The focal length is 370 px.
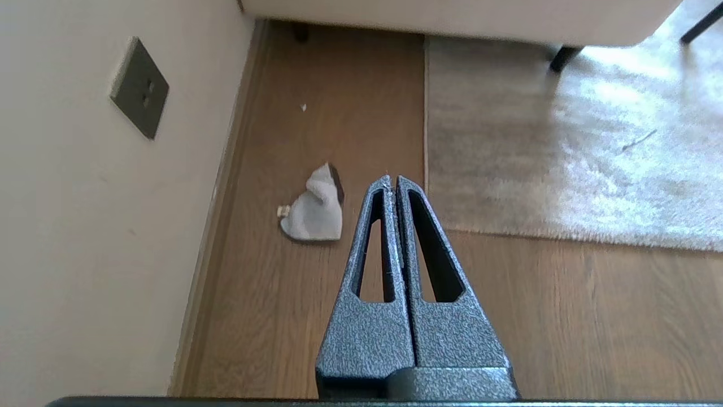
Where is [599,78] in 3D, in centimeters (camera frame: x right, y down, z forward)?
(60.2, -33.2, 91.5)

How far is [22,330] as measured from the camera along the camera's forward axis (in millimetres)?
291

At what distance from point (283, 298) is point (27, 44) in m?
0.52

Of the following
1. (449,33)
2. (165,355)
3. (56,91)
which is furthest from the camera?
(449,33)

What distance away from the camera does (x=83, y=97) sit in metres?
0.33

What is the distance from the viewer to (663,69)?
93.8 cm

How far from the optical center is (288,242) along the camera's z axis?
28.82 inches

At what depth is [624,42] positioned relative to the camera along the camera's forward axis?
2.469ft

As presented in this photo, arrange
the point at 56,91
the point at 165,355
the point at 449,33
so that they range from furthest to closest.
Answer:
1. the point at 449,33
2. the point at 165,355
3. the point at 56,91

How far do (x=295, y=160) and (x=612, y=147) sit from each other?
0.72 meters

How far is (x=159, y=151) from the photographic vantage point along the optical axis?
1.545 ft

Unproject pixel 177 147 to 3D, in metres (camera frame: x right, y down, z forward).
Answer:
(-0.258, -0.089, 0.519)

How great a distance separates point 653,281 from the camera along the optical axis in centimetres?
74.1

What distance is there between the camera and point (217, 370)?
2.108ft

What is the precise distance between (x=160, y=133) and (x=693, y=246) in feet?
3.32

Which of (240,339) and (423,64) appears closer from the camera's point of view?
(240,339)

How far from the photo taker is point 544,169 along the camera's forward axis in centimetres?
81.1

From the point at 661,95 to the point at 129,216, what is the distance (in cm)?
116.1

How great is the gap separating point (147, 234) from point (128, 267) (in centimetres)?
4.9

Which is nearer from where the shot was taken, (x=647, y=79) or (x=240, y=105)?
(x=240, y=105)

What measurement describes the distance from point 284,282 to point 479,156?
0.49 metres

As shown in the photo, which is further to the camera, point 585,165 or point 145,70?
point 585,165

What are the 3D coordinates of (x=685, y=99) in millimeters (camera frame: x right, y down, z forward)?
(809, -277, 906)
